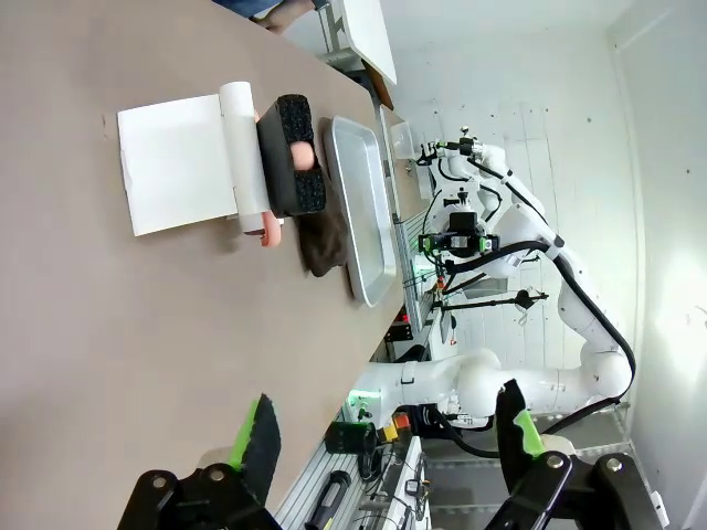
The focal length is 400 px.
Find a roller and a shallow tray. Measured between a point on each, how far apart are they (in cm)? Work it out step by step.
Roller: at (240, 156), depth ≈ 29.5 cm
Shallow tray: at (365, 188), depth ≈ 88.8 cm
Difference in the image plane ≈ 15.0 cm
Depth difference = 88.8 - 29.5 = 59.3 cm
Distance = sqrt(difference in the image plane^2 + depth difference^2) = sqrt(15.0^2 + 59.3^2) = 61.2 cm
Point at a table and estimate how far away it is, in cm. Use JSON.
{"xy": [99, 331], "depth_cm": 24.2}
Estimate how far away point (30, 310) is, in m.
0.189
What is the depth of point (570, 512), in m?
0.086
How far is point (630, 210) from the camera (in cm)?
307.3
